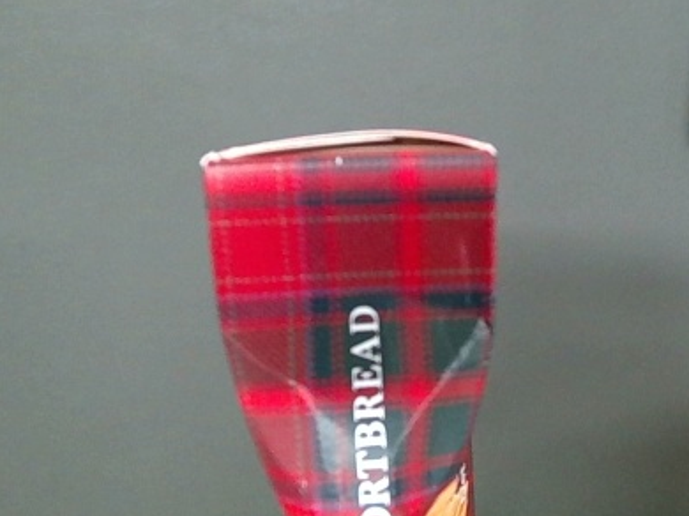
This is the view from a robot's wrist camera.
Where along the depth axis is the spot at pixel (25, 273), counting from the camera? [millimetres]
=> 562 millimetres
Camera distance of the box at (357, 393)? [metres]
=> 0.101 metres
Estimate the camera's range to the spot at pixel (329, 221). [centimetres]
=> 10.1 centimetres
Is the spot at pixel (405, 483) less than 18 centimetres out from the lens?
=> yes
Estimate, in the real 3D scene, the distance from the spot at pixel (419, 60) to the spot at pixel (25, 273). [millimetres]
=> 342 millimetres
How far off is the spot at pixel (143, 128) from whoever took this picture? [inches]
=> 20.7 inches
